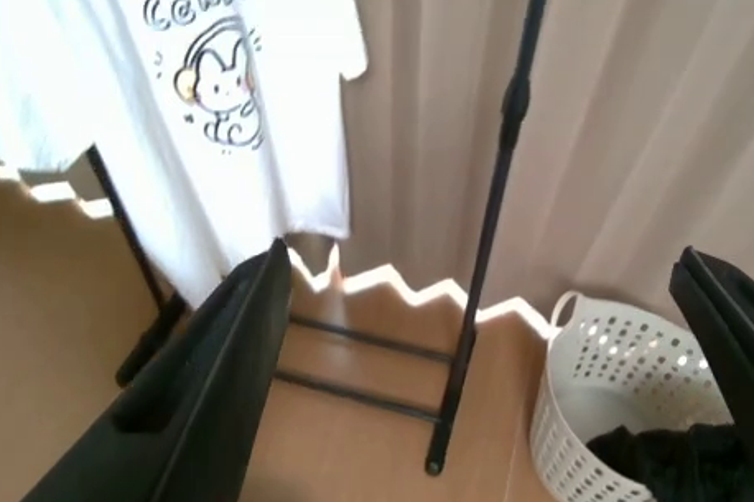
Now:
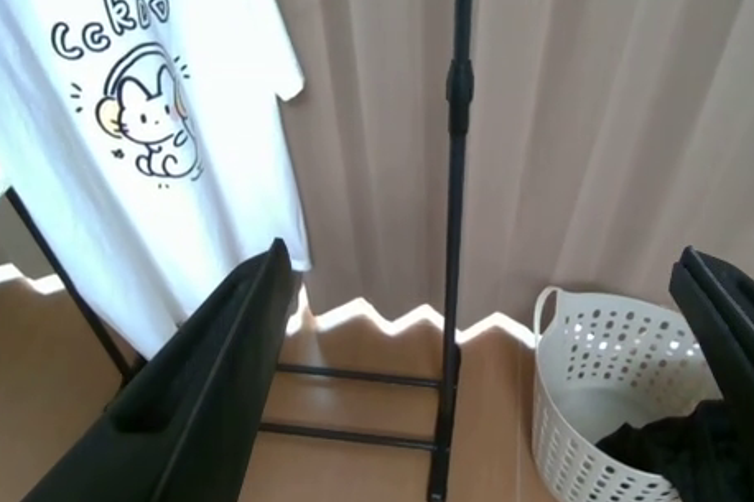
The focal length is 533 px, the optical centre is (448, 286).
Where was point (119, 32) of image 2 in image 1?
[204, 7]
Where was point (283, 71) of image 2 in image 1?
[351, 53]
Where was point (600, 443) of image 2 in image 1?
[593, 442]
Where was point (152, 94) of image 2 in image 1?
[226, 67]
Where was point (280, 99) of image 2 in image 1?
[343, 78]
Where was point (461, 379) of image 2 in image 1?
[473, 358]
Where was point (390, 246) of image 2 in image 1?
[425, 224]
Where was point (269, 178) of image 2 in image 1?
[321, 150]
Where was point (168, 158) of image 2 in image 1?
[234, 127]
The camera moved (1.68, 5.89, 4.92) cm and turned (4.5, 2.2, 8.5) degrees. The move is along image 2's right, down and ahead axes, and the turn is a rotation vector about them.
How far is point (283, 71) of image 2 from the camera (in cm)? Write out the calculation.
Match in image 1: (351, 53)
Lens distortion: small
With the camera's turn undone = (351, 53) rotated by (-4.5, -2.2, -8.5) degrees = (303, 117)
Shift in y = 117 − 71 = 46 px
Pixels from centre = 117 − 286 = -169 px
Depth = (focal length × move down − pixels from centre × move ahead) / shift = (533 × 5.89 − (-169) × 4.92) / 46 = (3139.37 − (-831.48)) / 46 = 3970.85 / 46 = 86.3 cm
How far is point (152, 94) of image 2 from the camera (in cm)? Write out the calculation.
Match in image 1: (226, 67)
Lens distortion: small
With the camera's turn undone = (226, 67) rotated by (-4.5, -2.2, -8.5) degrees = (181, 147)
Shift in y = 147 − 94 = 53 px
Pixels from centre = 147 − 286 = -139 px
Depth = (focal length × move down − pixels from centre × move ahead) / shift = (533 × 5.89 − (-139) × 4.92) / 53 = (3139.37 − (-683.88)) / 53 = 3823.25 / 53 = 72.1 cm
